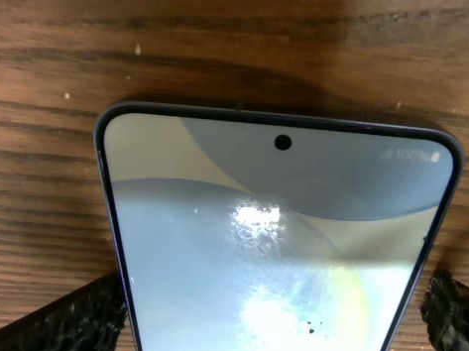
Operator: Relative to the gripper, how far over to the left or right is the phone at pixel (281, 247)?
Robot: 1mm to the right
Operator: The phone at pixel (281, 247): how far above or below the gripper axis, as the wrist camera sees it?
Robot: 20mm up
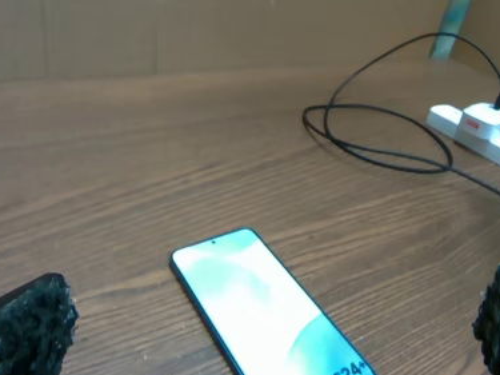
Operator: Relative to the gripper, how far over to the left or right is the phone at pixel (263, 312)?
Robot: 14mm to the left
Operator: The phone at pixel (263, 312): how far above or below the gripper axis, as the wrist camera sees it?
Robot: 162mm down
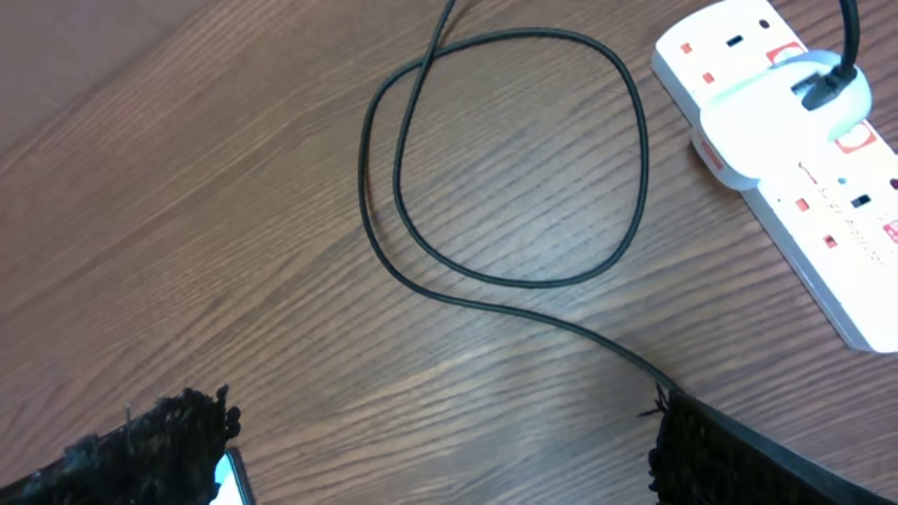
Operator: Relative to the gripper, how far over to the left or right is the white socket strip at pixel (786, 167)?
Robot: 163mm to the right
Operator: The white socket strip at pixel (786, 167): how far above or below the gripper axis, as the wrist camera sees it?
Robot: 18mm up
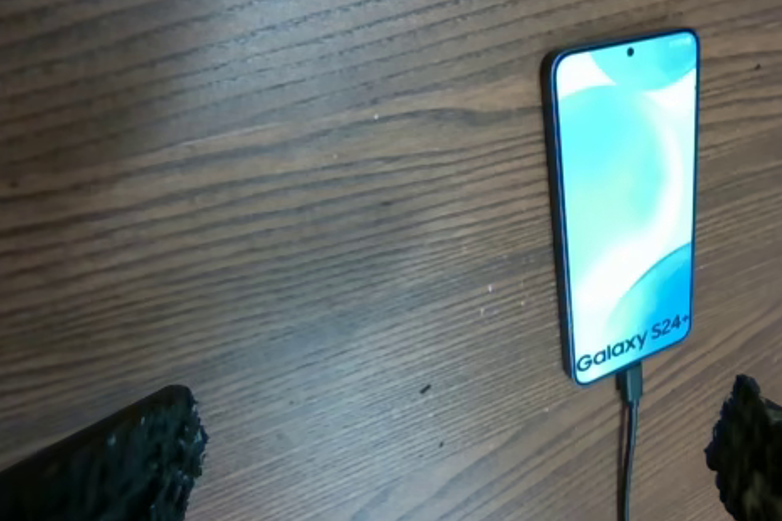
Operator: Relative to the gripper, how far over to the left or right is the phone at pixel (626, 209)?
Robot: 70mm to the right
